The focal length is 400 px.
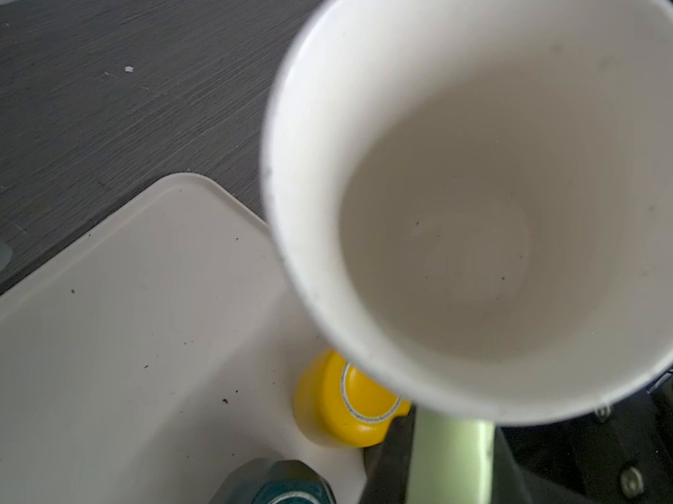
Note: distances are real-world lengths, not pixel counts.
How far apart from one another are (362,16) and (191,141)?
0.433 metres

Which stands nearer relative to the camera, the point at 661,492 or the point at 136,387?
the point at 661,492

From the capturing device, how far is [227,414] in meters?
0.382

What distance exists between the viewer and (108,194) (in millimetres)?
426

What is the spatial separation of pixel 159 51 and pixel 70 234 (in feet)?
0.716

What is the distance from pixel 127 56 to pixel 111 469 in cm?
37.4

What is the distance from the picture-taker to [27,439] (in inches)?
13.68

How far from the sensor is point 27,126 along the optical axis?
42.9 centimetres

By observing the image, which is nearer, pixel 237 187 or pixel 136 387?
pixel 136 387

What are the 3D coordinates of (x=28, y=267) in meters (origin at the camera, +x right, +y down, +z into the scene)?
(-0.232, 0.008, 0.388)

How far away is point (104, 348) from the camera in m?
0.378

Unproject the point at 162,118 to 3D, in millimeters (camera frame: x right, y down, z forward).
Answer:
(-174, -134, 468)

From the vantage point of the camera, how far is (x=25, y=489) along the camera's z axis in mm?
338

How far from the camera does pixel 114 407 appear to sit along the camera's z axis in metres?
0.366

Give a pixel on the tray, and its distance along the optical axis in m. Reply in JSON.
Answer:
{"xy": [68, 340], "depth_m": 0.374}

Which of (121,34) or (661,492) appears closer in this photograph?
(661,492)

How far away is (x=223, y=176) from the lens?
46.2 centimetres

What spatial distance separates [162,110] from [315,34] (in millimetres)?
456
